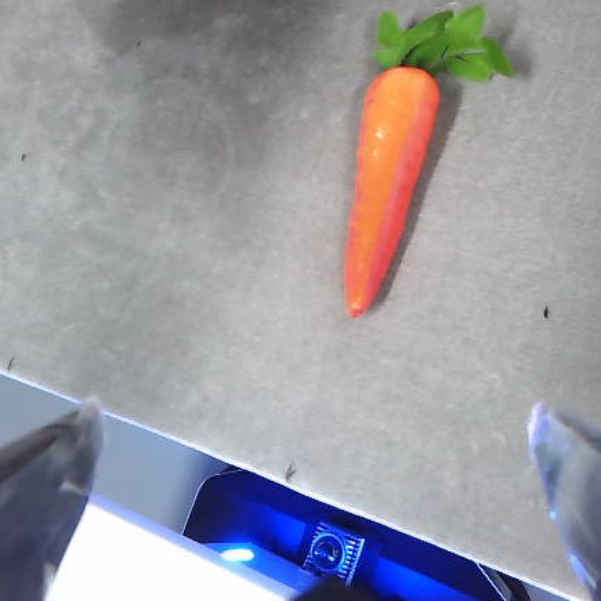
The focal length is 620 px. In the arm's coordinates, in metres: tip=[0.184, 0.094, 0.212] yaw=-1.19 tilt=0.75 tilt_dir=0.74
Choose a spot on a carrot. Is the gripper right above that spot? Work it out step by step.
Carrot: pixel (393, 178)
Going straight down, the gripper lands at: (441, 473)
Gap right in the picture ~ -0.014 m
Gap up in the picture ~ 0.152 m
Picture right, in the arm's axes = (cos(yaw), sin(yaw)) = (cos(-1.19), sin(-1.19)) = (0.372, -0.928)
Picture up, in the arm's axes = (-sin(yaw), cos(yaw)) = (0.928, 0.372)
Move = gap right * picture right + gap up * picture up = -0.014 * (0.372, -0.928) + 0.152 * (0.928, 0.372) = (0.136, 0.070) m
Goal = tip + move = (0.184, 0.094) + (0.136, 0.070) = (0.320, 0.164) m
Distance to move = sqrt(0.136**2 + 0.070**2) = 0.153 m
Lined up (within 0.02 m)? 0.153 >= 0.02, so no
